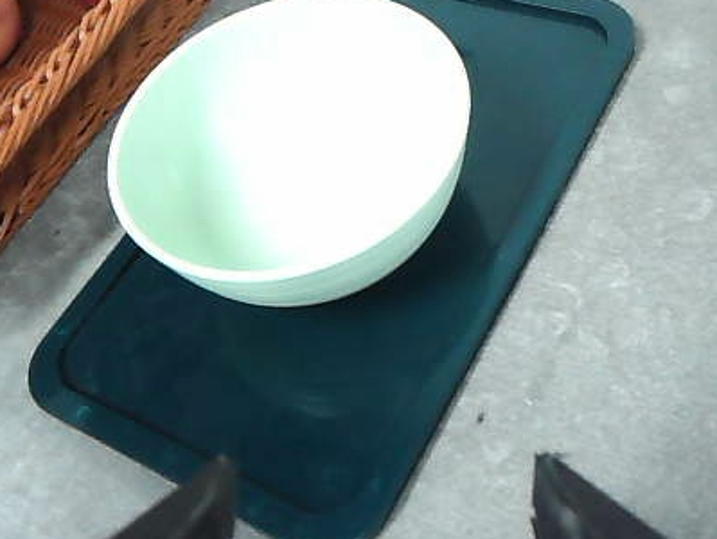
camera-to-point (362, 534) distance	265 mm.
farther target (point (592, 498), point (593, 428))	Point (593, 428).
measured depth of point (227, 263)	312 mm.
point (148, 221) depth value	283 mm.
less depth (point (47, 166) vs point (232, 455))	Point (232, 455).
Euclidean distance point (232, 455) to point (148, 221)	89 mm.
